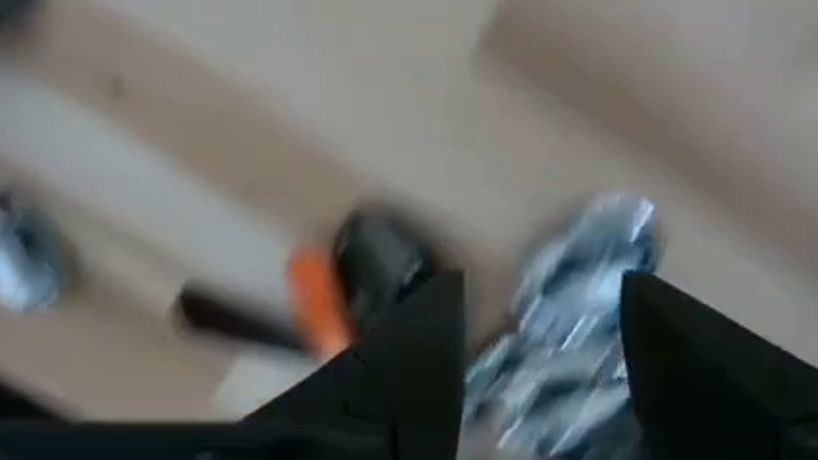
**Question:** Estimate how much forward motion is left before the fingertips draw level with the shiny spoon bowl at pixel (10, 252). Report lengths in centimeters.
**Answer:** 10.6 centimeters

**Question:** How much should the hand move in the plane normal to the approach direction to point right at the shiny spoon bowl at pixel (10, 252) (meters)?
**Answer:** left by 0.182 meters, then down by 0.044 meters

